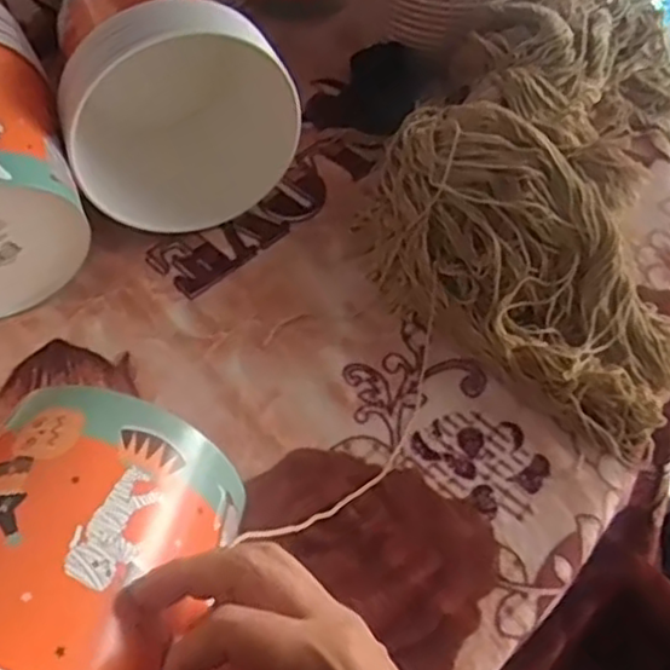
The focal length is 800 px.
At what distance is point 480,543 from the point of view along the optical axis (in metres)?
0.478

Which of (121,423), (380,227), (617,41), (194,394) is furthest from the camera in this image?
(617,41)

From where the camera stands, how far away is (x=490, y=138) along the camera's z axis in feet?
1.850

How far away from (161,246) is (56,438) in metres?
0.275

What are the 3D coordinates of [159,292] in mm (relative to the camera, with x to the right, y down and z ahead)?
(-129, -32, 580)

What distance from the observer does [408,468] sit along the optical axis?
0.503 meters

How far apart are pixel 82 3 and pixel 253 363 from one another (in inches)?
13.43

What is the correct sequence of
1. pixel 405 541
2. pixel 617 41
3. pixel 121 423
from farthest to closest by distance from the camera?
pixel 617 41 → pixel 405 541 → pixel 121 423

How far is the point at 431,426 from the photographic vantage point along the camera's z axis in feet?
1.715

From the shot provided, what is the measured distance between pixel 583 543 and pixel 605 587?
82mm

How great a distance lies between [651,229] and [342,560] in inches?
14.70

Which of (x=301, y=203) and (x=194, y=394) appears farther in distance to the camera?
(x=301, y=203)

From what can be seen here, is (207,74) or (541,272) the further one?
(207,74)

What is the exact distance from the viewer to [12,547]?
1.035ft

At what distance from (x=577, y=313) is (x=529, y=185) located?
0.095 metres

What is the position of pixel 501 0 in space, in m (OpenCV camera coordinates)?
(0.145, -0.291, 0.677)

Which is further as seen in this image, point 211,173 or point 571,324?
point 211,173

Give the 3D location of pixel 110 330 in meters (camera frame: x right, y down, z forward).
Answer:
(-0.157, -0.003, 0.557)

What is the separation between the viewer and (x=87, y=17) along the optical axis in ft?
2.054

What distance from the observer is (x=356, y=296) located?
1.923 feet

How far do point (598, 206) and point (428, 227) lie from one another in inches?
4.68

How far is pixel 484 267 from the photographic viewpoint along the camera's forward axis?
551 millimetres

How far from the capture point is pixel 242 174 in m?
0.706
